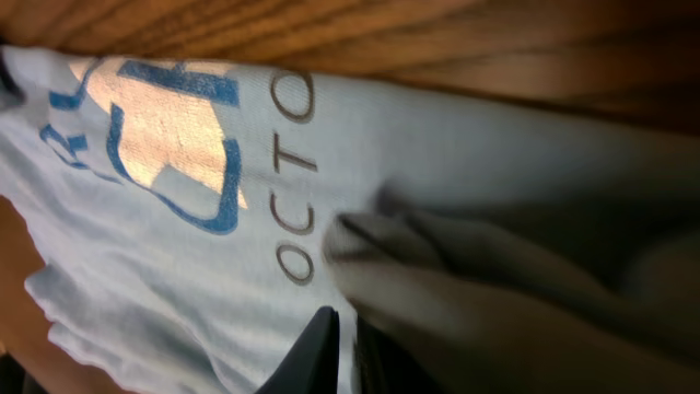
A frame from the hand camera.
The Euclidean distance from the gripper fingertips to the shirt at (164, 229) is 0.095 m.
